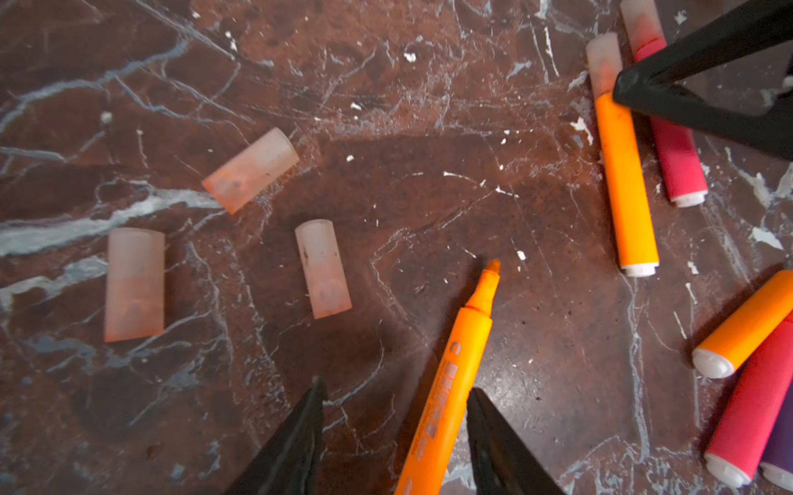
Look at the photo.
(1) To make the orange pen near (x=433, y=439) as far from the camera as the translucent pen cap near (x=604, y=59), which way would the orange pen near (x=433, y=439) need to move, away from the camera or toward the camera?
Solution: Away from the camera
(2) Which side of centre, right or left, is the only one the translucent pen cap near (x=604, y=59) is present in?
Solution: Right
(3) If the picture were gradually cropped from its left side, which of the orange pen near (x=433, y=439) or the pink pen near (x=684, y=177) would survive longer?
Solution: The pink pen
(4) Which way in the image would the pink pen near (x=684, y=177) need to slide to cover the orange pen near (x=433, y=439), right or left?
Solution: Left
